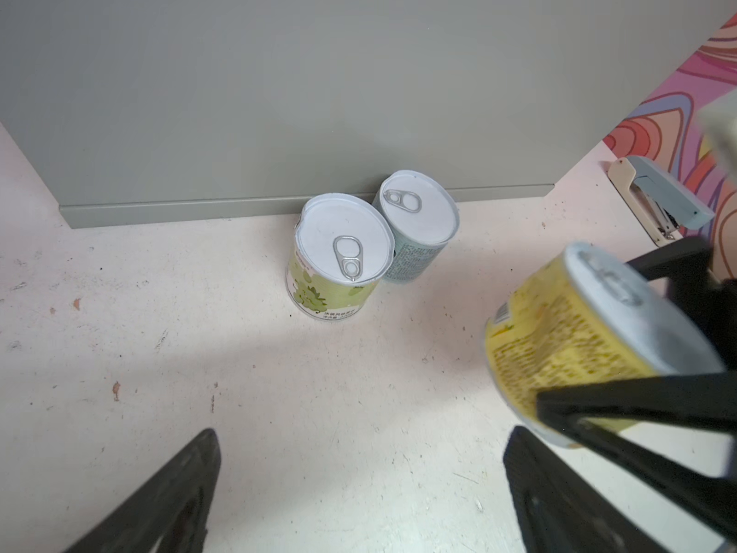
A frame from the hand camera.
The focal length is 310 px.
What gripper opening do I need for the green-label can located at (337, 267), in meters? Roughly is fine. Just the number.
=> 0.07
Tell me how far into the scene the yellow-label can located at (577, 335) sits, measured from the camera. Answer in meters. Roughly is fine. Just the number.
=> 0.13
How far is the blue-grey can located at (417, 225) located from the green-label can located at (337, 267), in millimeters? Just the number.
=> 82
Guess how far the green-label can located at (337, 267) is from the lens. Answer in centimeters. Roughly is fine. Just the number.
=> 21
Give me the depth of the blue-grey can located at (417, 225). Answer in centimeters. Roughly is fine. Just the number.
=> 25
